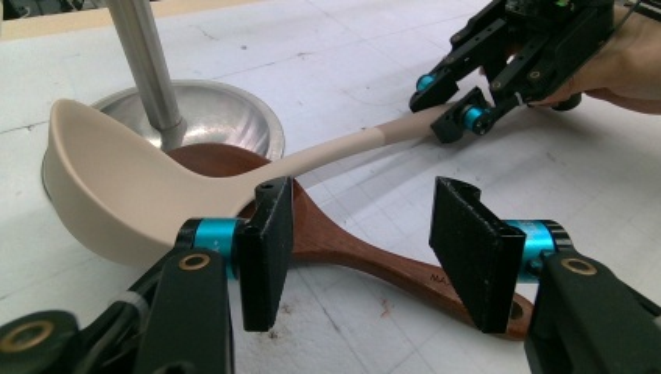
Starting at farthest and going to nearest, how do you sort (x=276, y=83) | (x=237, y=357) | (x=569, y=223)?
(x=276, y=83)
(x=569, y=223)
(x=237, y=357)

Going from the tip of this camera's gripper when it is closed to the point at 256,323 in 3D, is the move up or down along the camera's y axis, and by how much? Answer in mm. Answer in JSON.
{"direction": "down", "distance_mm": 24}

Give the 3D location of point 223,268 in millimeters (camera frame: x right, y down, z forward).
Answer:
(-20, 16, 65)

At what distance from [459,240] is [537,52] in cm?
19.4

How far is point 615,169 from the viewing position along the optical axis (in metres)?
0.265

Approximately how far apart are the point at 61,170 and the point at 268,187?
0.211 feet

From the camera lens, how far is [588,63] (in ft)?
0.748

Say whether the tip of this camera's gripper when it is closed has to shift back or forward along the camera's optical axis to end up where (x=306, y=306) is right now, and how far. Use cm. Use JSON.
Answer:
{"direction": "forward", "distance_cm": 5.4}

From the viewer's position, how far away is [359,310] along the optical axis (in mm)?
169

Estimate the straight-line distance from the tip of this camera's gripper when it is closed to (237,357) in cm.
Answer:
9.2

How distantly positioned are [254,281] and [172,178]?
0.127 metres

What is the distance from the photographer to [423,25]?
40.3 centimetres

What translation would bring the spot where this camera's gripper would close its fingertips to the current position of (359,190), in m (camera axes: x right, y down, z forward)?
(0.009, -0.005, 0.107)

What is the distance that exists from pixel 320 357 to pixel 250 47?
0.931 ft

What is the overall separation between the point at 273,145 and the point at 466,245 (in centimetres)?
17.2

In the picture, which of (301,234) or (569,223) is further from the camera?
(569,223)

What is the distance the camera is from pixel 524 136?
0.281 metres

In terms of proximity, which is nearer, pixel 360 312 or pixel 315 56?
pixel 360 312

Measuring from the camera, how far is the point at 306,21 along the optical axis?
0.377 meters

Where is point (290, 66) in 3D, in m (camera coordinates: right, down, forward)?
(-0.037, -0.112, 0.312)

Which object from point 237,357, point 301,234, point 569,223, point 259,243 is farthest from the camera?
point 569,223

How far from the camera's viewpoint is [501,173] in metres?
0.247

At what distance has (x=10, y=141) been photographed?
0.709 ft

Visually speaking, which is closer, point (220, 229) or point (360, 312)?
point (220, 229)

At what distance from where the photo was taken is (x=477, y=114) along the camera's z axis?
9.01 inches

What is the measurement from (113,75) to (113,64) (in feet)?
0.059

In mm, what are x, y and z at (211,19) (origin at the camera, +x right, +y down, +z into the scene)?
(-126, -177, 356)
